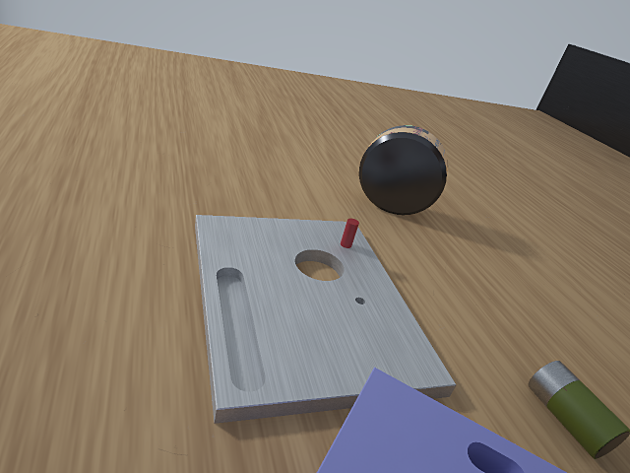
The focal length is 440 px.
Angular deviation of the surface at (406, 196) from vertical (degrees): 0
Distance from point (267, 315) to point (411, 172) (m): 0.22
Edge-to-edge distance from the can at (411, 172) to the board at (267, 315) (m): 0.06
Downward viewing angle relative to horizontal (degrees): 32
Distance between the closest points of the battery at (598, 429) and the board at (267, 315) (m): 0.05
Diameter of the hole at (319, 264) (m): 0.04
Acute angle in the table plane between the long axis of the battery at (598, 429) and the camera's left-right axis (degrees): 67
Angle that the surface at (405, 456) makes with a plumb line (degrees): 90
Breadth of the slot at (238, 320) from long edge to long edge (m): 0.02
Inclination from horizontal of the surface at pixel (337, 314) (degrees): 0
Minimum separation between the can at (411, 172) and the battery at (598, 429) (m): 0.19
